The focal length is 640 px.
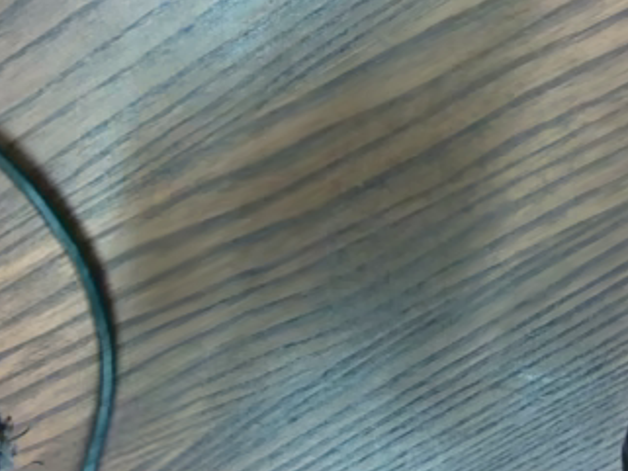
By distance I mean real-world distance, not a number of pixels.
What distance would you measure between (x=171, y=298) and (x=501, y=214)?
9.7cm

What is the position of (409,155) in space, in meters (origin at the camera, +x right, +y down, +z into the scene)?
(0.026, -0.022, 0.173)

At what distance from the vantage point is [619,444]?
196mm

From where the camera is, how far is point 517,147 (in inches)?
6.79

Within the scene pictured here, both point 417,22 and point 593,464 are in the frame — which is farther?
point 593,464

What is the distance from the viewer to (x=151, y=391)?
19.1cm

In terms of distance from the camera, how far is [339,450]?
0.196m

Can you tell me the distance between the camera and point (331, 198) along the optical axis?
0.578 feet

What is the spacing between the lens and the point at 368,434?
0.195m

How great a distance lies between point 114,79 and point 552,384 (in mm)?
153

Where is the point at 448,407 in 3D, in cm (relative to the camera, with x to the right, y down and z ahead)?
(4.0, 5.1, 19.2)

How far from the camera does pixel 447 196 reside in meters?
0.176

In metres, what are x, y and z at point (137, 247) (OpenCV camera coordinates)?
(-0.049, 0.003, 0.180)

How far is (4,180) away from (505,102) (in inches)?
5.47

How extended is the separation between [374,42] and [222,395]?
0.111m

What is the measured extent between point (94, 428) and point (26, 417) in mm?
21

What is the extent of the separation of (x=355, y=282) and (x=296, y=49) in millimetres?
67

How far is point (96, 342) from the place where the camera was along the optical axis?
0.187 m

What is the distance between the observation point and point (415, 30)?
0.165 meters

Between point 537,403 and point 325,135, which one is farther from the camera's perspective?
point 537,403

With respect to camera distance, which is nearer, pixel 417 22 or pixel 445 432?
pixel 417 22
